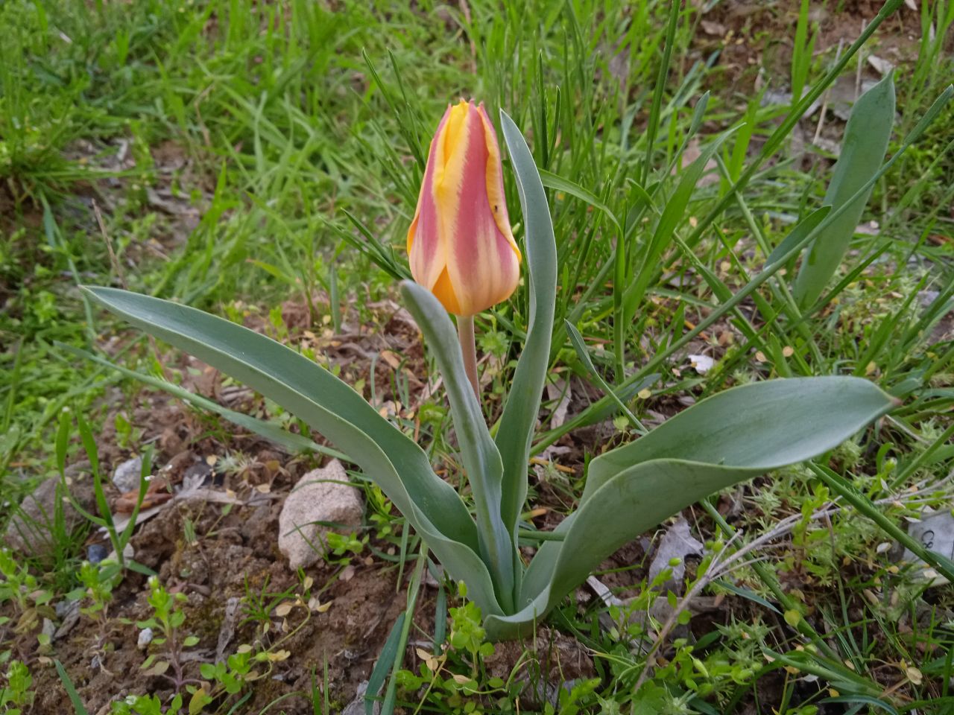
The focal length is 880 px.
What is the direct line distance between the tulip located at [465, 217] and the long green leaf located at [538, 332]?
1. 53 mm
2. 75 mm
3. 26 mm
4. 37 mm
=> 4.
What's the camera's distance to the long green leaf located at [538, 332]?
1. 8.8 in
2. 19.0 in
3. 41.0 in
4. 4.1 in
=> 1.
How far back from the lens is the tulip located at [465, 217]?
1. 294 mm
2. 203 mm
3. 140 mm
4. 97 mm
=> 2.
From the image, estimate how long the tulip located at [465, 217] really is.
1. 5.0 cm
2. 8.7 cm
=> 1.
